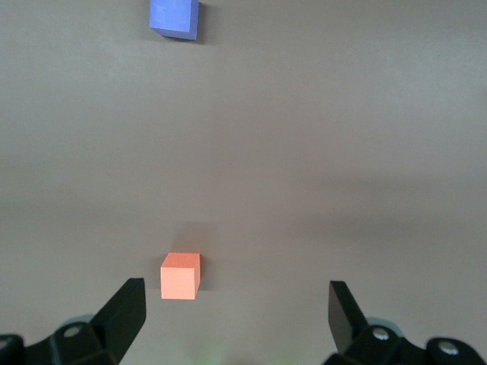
The sideways direction that takes the gripper toward the orange block at (180,271) is left.
In the image, the sideways direction away from the blue block at (174,5) for the gripper is right.
Vertical direction in the photo, the orange block at (180,271) to the blue block at (174,5): up.
